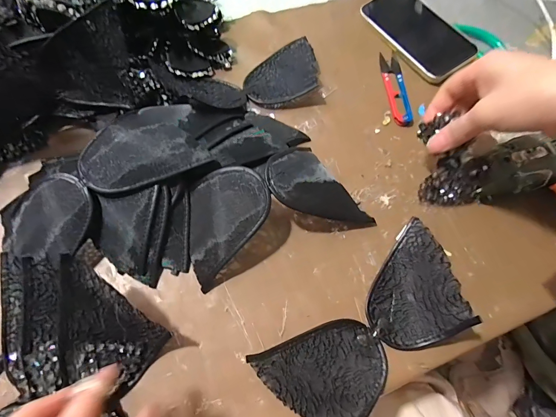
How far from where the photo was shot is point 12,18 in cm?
31.7

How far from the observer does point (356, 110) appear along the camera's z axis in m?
0.40

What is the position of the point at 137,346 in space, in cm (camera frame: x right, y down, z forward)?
(-11.8, 11.6, 26.6)

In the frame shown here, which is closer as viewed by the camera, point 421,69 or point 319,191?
point 319,191

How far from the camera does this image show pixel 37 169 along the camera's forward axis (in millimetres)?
335

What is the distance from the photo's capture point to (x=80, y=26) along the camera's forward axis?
29.8cm

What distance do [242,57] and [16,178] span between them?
29.4cm

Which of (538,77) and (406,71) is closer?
(538,77)

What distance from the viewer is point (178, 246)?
307 mm

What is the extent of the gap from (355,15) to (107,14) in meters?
0.33

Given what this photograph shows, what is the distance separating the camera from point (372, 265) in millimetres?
324

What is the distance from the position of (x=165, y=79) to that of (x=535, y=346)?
3.259 ft

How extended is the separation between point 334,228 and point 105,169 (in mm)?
227

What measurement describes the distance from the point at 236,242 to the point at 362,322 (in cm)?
13.7

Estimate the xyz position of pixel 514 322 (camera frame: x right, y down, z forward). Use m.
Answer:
(0.221, 0.107, 0.311)

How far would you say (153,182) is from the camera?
0.30 m

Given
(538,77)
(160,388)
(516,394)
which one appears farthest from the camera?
(516,394)

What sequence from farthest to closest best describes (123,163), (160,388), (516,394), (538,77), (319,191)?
(516,394) > (319,191) > (123,163) > (160,388) > (538,77)

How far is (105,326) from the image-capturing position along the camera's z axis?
0.26 meters

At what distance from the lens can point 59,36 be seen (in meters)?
0.30

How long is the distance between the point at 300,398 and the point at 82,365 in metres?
0.17

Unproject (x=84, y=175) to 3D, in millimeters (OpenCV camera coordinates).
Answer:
(-178, -31, 289)
